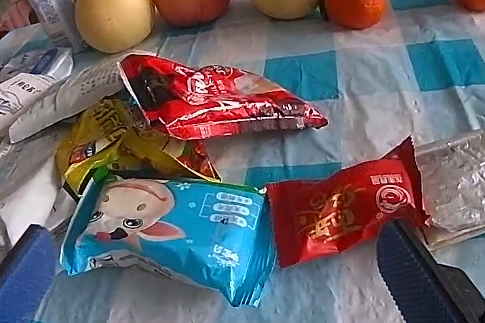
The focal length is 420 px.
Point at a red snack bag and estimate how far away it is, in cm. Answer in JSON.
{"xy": [211, 101], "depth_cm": 21.9}
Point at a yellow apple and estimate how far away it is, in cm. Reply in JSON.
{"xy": [113, 13], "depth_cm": 36.8}
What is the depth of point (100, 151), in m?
0.213
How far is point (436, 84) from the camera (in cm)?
25.1
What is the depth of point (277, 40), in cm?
34.4
